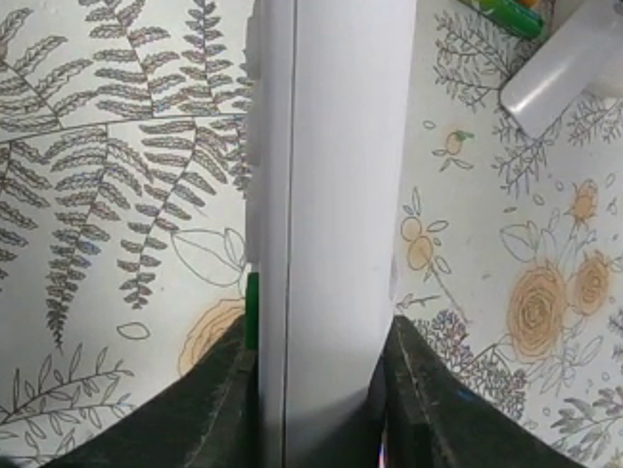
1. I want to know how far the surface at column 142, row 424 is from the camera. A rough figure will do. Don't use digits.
Four inches.
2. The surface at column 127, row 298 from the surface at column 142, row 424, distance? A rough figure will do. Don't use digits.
Four inches.
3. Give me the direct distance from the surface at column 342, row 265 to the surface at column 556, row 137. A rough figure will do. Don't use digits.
Ten inches.
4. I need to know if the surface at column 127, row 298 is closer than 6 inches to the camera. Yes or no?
No.
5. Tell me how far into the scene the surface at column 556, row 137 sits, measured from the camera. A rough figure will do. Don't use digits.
Twelve inches.
